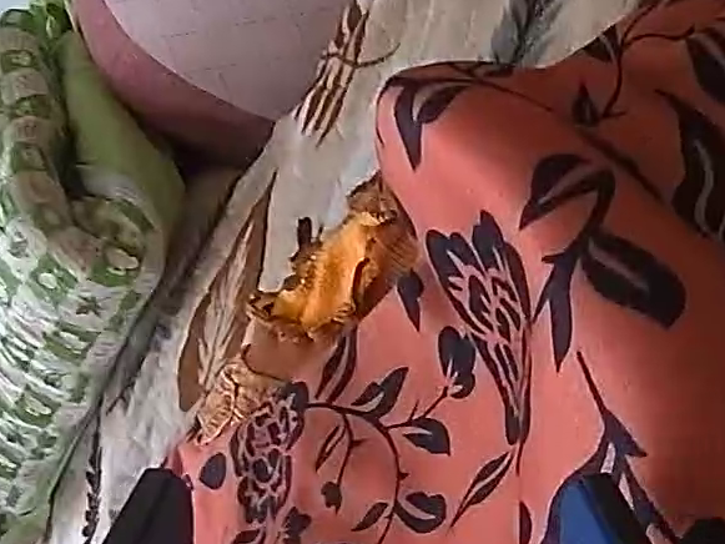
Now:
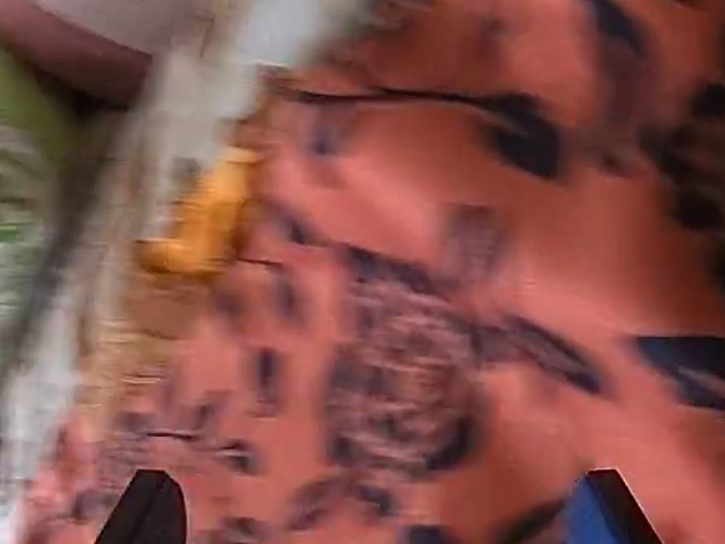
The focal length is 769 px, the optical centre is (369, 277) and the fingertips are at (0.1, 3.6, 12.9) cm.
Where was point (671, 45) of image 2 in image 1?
out of view
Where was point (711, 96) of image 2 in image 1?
out of view
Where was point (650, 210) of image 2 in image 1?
[721, 281]
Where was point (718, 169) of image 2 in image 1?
out of view
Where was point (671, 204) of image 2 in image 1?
out of view
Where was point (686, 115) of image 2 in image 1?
out of view
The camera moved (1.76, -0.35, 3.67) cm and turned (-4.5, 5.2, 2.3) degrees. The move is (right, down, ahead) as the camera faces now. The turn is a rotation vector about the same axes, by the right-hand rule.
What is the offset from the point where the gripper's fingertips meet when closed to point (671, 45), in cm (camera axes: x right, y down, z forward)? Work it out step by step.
In image 1: out of view, so can't triangulate
Estimated depth ~ 13.1 cm
Right of the camera ~ 5.7 cm
Down from the camera ~ -4.3 cm
Offset = (right, down, depth) - fingertips = (5.7, -4.3, 13.1) - (0.1, 3.6, 12.9) = (5.6, -7.9, 0.2) cm
Would the fingertips close on that exact spot? no
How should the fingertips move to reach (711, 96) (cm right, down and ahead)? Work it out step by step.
In image 1: out of view, so can't triangulate
Estimated depth ~ 12.6 cm
Right of the camera ~ 6.2 cm
Down from the camera ~ -3.3 cm
Offset = (right, down, depth) - fingertips = (6.2, -3.3, 12.6) - (0.1, 3.6, 12.9) = (6.1, -6.9, -0.3) cm
Would the fingertips close on that exact spot? no
